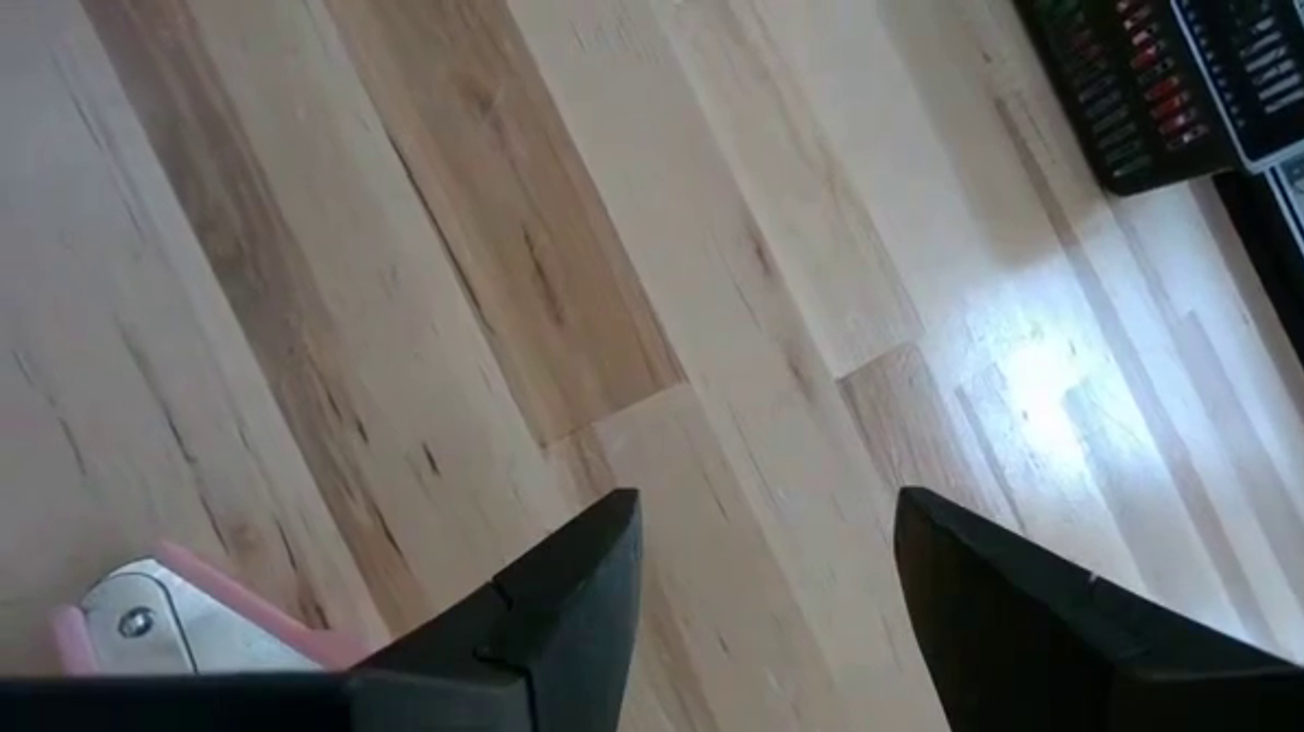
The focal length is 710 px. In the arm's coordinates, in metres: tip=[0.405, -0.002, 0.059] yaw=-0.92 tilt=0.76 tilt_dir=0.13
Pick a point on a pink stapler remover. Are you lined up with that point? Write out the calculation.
Pink stapler remover: at (188, 623)
Where the gripper would land if it went straight down: (630, 546)
Gap right in the picture ≈ -0.083 m
Gap up in the picture ≈ -0.017 m
Picture right, in the arm's axes = (cos(yaw), sin(yaw)) = (cos(-0.92), sin(-0.92)) = (0.606, -0.796)
Picture up, in the arm's axes = (-sin(yaw), cos(yaw)) = (0.796, 0.606)
Move = gap right × picture right + gap up × picture up = -0.083 × (0.606, -0.796) + (-0.017) × (0.796, 0.606) = (-0.064, 0.056) m
Goal = tip + move = (0.405, -0.002) + (-0.064, 0.056) = (0.341, 0.054) m
Distance to move = √((-0.064)² + 0.056²) = 0.085 m
Lined up (within 0.02 m)? 0.085 ≥ 0.02, so no
